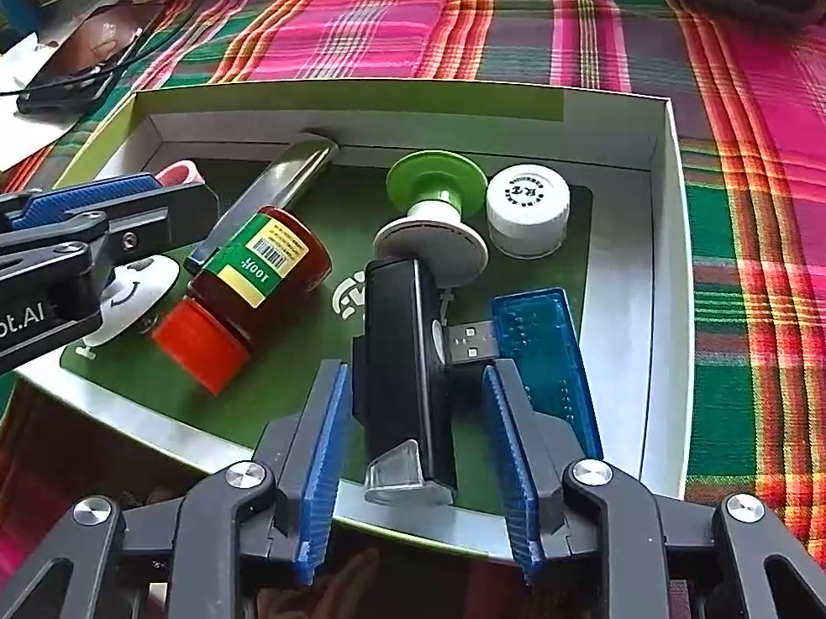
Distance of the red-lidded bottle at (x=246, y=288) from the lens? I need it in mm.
144 millimetres
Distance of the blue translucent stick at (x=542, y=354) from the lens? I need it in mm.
132 millimetres
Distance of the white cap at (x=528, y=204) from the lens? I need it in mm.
160 millimetres
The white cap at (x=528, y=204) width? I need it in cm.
2.6 centimetres
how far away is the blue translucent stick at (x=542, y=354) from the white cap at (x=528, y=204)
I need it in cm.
5.0 centimetres
